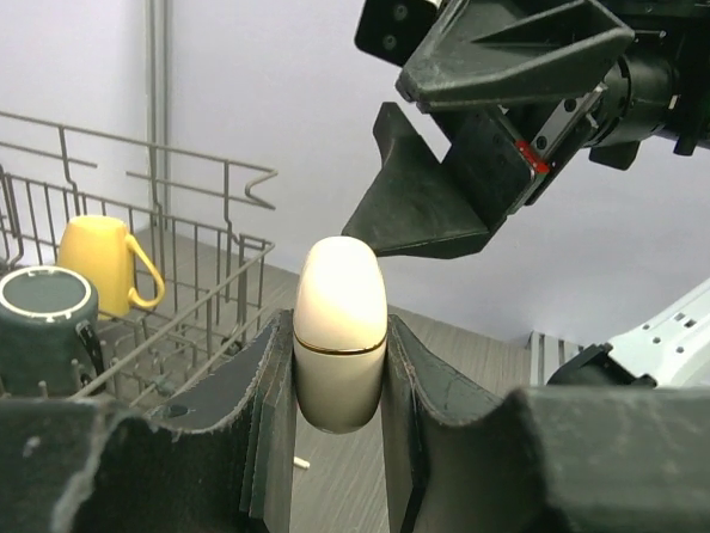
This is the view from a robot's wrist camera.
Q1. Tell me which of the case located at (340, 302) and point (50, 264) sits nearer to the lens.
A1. Going with the case located at (340, 302).

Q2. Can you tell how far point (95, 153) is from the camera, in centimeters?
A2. 75.9 cm.

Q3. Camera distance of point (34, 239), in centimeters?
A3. 60.5 cm from the camera.

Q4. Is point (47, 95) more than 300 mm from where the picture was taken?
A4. yes

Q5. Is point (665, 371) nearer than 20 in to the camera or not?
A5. yes

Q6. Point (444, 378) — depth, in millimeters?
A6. It's roughly 92 mm from the lens.

